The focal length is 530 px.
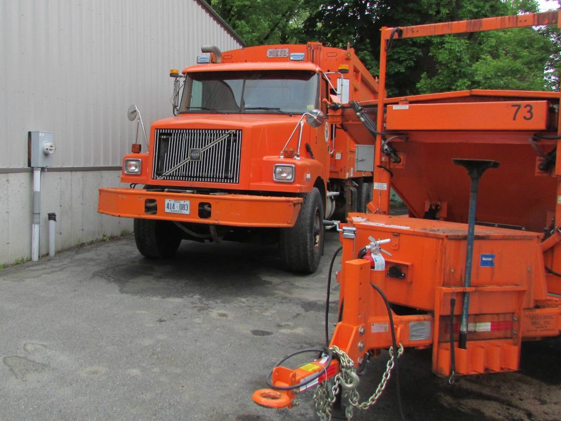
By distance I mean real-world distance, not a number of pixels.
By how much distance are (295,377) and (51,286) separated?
4.40 metres

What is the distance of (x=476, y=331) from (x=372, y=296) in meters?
0.73

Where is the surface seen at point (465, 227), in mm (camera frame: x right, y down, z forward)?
(1277, 118, 3648)

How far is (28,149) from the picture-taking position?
279 inches

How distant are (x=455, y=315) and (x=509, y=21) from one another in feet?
7.72

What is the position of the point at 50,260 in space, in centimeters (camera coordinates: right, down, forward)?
(-318, 68, 728)

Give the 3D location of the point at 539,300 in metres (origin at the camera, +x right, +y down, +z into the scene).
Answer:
(1.74, 0.60, 3.54)

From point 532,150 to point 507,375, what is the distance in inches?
69.2

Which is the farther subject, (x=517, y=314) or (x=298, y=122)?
(x=298, y=122)

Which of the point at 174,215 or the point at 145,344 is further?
the point at 174,215

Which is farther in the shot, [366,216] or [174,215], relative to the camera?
[174,215]

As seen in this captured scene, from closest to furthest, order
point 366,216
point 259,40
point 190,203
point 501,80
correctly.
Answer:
point 366,216, point 190,203, point 501,80, point 259,40

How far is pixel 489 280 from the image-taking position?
3.26 m

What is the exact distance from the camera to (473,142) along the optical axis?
4.08 meters

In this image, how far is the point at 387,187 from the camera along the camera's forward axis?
4.57m

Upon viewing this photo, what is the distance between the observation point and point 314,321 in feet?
16.8

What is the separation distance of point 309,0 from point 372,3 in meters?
2.33

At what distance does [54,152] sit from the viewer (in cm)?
761

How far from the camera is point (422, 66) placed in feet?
59.3

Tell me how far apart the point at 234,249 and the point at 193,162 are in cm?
279

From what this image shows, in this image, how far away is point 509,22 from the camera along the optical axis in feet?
13.3

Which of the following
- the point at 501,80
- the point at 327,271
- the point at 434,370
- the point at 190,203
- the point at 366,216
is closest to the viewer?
the point at 434,370

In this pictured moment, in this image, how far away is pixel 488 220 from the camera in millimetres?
4971
